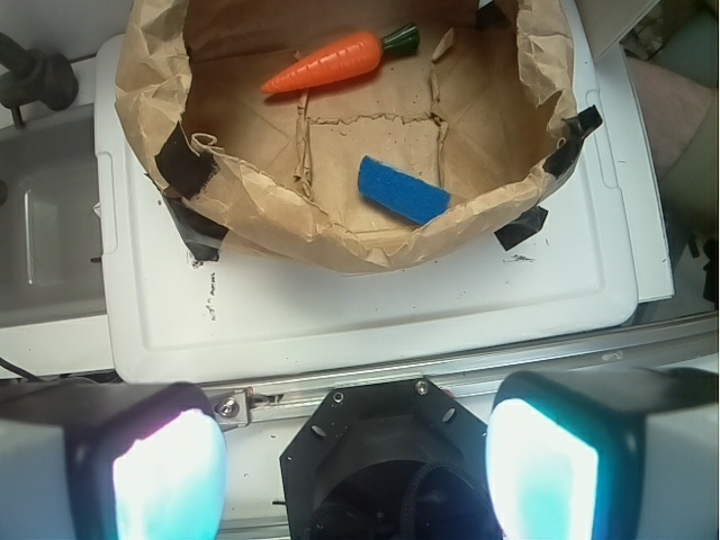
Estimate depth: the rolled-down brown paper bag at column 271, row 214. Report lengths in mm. approximately 166 mm
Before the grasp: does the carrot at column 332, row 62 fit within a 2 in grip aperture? yes
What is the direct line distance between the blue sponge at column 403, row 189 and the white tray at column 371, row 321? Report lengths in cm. approximately 10.0 cm
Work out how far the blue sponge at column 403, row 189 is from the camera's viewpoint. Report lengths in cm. approximately 26.9 cm
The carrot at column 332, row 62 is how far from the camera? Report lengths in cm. approximately 27.5 cm
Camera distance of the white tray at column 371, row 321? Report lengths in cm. approximately 28.2 cm
